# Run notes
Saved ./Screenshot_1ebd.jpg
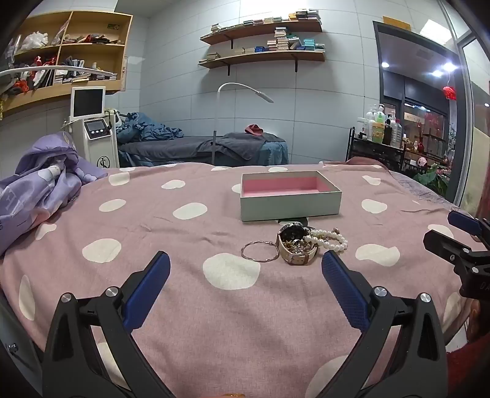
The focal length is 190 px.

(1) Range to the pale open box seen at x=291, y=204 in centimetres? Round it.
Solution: 34 centimetres.
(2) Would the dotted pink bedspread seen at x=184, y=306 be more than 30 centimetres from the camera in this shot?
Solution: No.
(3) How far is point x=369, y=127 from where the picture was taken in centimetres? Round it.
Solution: 91 centimetres.
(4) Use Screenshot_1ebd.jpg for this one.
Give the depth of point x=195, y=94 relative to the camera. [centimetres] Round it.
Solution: 188 centimetres.
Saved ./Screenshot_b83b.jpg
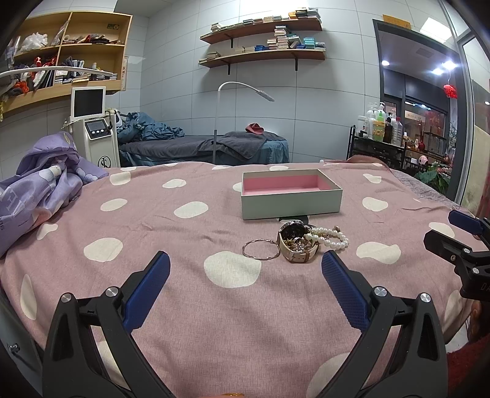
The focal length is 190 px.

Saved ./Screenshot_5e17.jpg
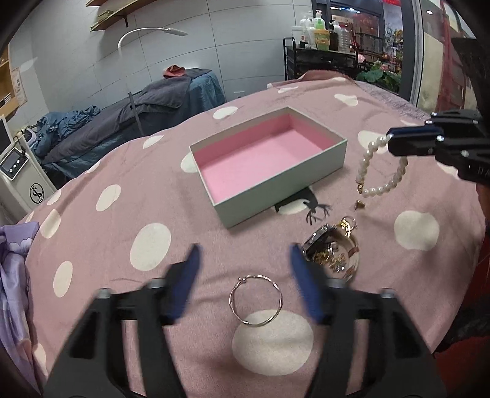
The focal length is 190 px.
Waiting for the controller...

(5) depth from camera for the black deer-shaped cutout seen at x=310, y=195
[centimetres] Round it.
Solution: 24 centimetres.
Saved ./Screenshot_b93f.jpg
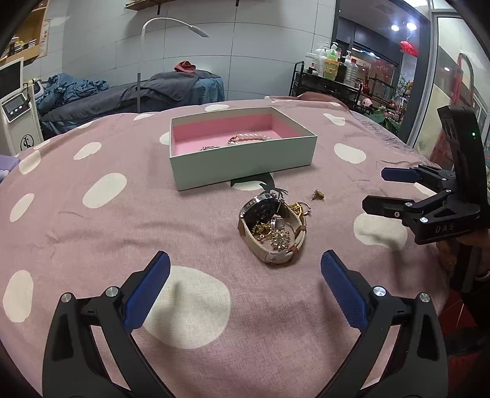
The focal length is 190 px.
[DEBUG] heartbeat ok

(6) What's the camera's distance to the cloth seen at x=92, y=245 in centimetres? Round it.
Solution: 14 centimetres.
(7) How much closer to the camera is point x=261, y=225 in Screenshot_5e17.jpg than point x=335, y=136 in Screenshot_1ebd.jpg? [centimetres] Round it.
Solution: 116 centimetres.
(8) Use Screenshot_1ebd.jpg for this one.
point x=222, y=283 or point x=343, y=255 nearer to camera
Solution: Point x=222, y=283.
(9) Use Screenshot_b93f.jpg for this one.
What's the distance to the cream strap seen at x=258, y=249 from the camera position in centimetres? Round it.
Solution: 15 centimetres.
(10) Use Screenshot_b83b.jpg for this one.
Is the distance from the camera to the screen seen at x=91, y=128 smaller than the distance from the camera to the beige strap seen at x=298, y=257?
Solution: No.
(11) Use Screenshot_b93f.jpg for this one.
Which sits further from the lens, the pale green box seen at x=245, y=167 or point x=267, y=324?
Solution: The pale green box seen at x=245, y=167.
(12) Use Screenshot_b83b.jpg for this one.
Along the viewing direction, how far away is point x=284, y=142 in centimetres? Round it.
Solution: 135 centimetres.
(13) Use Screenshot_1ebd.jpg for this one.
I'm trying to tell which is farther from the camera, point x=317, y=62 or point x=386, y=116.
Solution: Point x=317, y=62.
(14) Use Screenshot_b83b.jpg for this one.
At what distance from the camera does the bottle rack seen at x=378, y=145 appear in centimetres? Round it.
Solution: 86 centimetres.
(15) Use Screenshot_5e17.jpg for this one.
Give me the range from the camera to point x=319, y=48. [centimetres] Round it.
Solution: 68 centimetres.
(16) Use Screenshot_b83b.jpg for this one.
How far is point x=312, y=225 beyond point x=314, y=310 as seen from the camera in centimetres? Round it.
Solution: 17 centimetres.
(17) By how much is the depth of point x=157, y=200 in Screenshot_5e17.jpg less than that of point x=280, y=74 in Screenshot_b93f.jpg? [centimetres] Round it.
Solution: 92 centimetres.
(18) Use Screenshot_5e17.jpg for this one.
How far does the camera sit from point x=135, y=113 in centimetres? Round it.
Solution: 65 centimetres.
